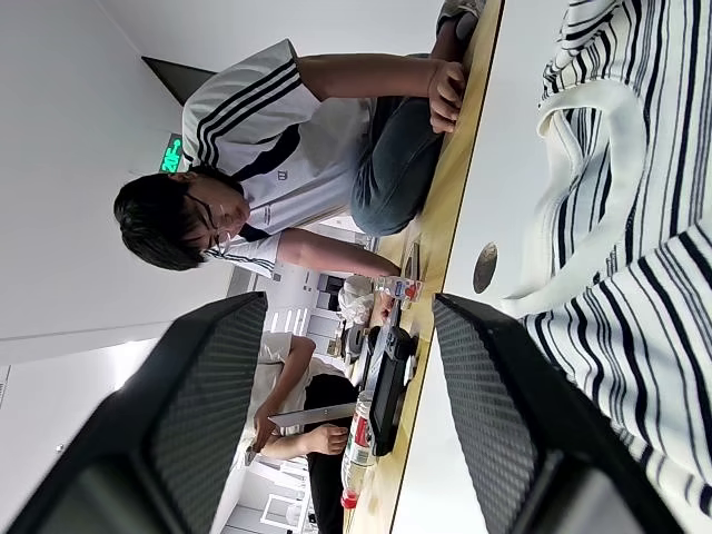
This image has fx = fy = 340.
- Depth-wise, pixel (300, 348) or pixel (198, 127): which comes first? Tell me briefly.
- Pixel (198, 127), I think.
- quick q: pixel (552, 229) under 90 millimetres from the cam? (yes/no)
- no
- Looking at this photo, what's the depth of pixel (658, 172)? Give it in mm. A rough figure will do. Tell me briefly.
- About 142 millimetres from the camera.
- Along the viewing direction, how far away is pixel (375, 105)? Give it in mm. A rough figure will do. Tell me briefly.
- Somewhere near 883 millimetres.
